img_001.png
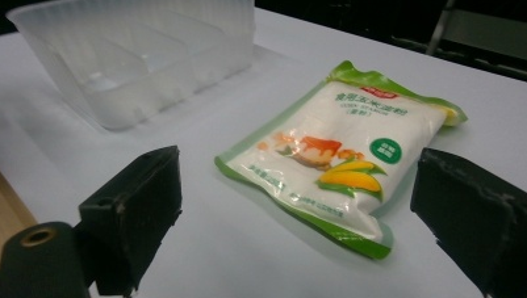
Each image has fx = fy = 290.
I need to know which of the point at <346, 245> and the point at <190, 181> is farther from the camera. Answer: The point at <190, 181>, it's more distant.
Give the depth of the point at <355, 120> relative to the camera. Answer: The depth is 25.8 cm.
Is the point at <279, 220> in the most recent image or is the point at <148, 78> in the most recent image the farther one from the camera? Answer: Probably the point at <148, 78> in the most recent image.
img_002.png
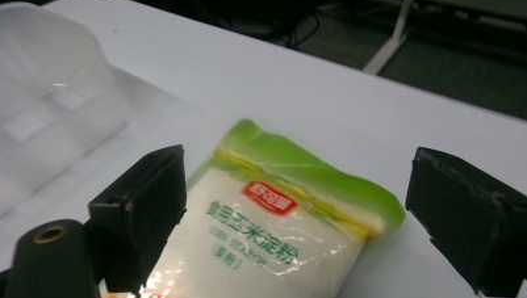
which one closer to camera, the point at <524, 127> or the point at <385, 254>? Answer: Looks like the point at <385, 254>.
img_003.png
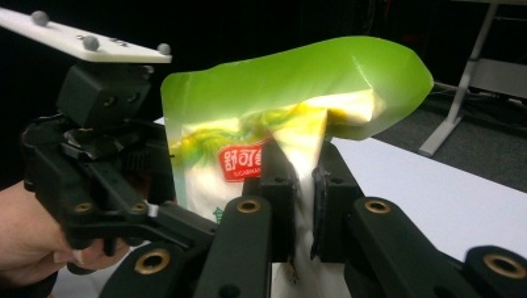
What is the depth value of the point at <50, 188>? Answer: 13.7 cm, roughly.
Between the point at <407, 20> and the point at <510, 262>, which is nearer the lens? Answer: It's the point at <510, 262>.
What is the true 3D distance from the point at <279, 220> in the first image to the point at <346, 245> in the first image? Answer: Roughly 5.2 cm.
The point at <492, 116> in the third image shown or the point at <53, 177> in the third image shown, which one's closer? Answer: The closer one is the point at <53, 177> in the third image shown.
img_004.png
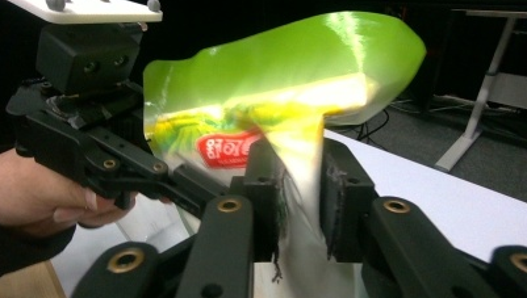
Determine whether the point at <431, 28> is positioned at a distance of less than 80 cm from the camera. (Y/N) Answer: N
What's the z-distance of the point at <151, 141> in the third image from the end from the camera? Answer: 27.9 cm, roughly.
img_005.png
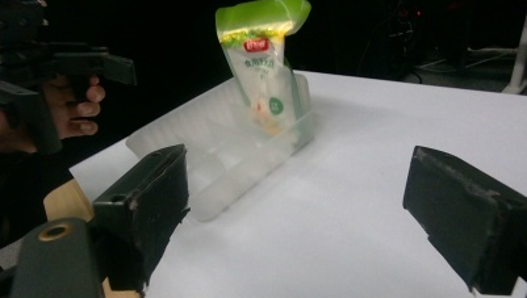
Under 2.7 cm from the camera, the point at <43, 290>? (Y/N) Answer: N
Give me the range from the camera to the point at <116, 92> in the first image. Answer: The camera is 26.1 cm from the point at <116, 92> in the first image.
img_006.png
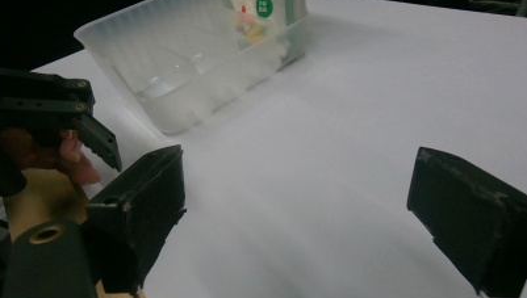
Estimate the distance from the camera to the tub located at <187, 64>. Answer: It's roughly 29.2 cm from the lens.
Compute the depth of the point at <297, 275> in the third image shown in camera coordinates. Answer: 8.6 cm from the camera.
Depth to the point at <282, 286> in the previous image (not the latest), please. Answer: About 25.5 cm from the camera.
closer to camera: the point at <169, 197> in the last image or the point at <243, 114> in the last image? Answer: The closer one is the point at <169, 197> in the last image.
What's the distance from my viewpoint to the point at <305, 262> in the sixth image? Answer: 18.3 cm.
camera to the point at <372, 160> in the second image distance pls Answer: I'd say 25.2 cm.
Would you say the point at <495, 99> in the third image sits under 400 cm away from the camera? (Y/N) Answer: Y
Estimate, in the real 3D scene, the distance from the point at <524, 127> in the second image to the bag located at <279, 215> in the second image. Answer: The distance is about 26.2 cm.
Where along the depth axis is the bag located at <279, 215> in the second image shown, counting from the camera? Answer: I'd estimate 18.1 cm.
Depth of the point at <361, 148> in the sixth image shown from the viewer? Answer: 24.4 cm from the camera.
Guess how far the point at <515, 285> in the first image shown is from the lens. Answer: 6.4 cm from the camera.
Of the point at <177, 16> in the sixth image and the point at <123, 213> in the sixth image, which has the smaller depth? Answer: The point at <123, 213> in the sixth image is nearer the lens.
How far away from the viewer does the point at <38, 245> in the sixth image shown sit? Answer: Depth: 5.6 cm.
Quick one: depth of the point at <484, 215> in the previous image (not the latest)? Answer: Estimated at 6.4 cm.
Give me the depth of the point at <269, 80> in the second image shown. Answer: It's roughly 33.2 cm from the lens.
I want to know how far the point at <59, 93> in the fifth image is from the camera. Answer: The depth is 30.8 cm.
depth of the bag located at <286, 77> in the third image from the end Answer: Close to 11.6 cm.
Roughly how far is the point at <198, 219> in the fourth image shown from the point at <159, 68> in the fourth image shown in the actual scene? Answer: About 8.3 cm.
